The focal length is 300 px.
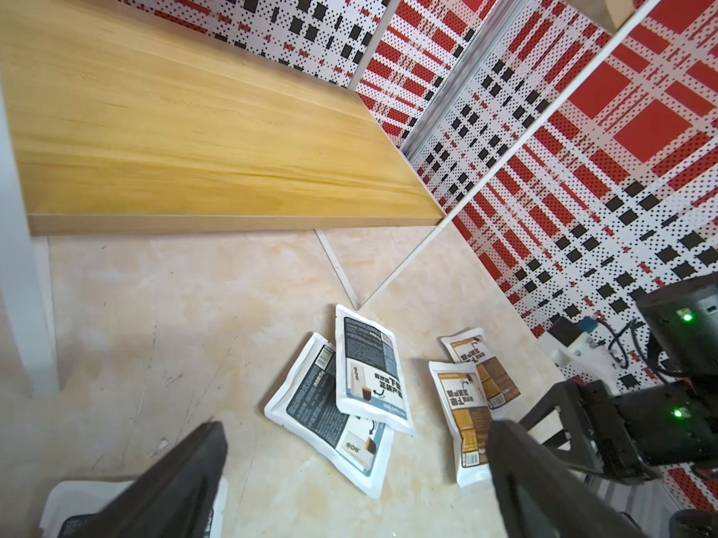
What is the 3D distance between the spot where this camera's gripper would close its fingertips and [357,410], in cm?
19.6

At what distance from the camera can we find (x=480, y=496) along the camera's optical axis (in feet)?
1.075

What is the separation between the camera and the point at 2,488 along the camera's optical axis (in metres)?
0.169

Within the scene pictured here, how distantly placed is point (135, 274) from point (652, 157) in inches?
29.50

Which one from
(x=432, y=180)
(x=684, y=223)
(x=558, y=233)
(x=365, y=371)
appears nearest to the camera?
(x=365, y=371)

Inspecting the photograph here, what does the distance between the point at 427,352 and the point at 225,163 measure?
33.8 centimetres

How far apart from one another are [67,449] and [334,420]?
18.7cm

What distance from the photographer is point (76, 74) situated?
152 mm

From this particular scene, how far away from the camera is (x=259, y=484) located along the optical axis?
231 mm

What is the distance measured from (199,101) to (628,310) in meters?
0.701

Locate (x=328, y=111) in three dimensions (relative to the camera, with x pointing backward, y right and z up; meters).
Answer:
(-0.292, -0.030, 0.143)

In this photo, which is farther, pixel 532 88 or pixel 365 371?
pixel 532 88

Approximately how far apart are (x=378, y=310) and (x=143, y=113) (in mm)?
317

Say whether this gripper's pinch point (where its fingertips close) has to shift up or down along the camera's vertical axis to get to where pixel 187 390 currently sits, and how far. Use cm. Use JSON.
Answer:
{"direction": "down", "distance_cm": 4.2}

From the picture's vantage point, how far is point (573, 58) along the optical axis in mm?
573

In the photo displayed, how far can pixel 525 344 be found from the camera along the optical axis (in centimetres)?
56.1

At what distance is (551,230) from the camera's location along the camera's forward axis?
623mm

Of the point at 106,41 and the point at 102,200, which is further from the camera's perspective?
the point at 106,41

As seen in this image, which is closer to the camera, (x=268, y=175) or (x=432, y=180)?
(x=268, y=175)

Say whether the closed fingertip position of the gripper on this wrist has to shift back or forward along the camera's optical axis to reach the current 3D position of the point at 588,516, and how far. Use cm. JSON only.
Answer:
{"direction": "back", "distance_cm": 3.7}

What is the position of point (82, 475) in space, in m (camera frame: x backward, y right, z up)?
(-0.187, -0.173, -0.120)

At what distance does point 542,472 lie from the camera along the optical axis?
7.1 cm

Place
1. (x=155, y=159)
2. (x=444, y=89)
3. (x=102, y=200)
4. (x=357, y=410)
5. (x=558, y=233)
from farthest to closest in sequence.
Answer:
(x=444, y=89) → (x=558, y=233) → (x=357, y=410) → (x=155, y=159) → (x=102, y=200)

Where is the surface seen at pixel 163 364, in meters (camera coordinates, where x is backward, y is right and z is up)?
(-0.244, -0.159, -0.073)

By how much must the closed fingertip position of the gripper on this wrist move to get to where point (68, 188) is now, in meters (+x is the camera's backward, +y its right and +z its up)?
(-0.022, -0.114, 0.079)

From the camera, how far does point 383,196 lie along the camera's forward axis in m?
0.252

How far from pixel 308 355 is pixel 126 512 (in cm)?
24.7
